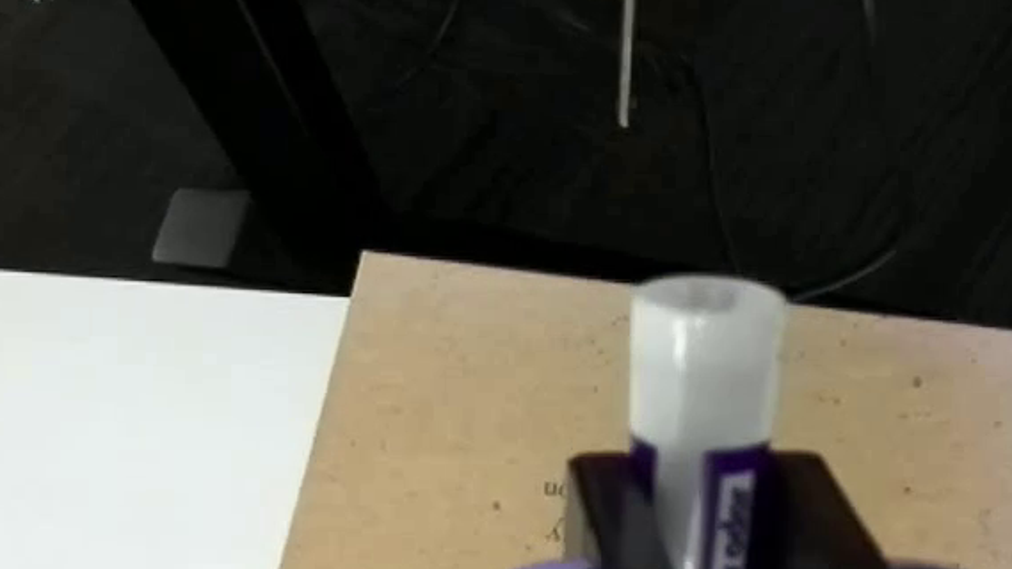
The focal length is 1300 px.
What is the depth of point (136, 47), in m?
1.309
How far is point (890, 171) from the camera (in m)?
1.114
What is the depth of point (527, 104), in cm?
119.7
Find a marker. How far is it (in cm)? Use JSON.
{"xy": [708, 320], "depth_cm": 15.6}
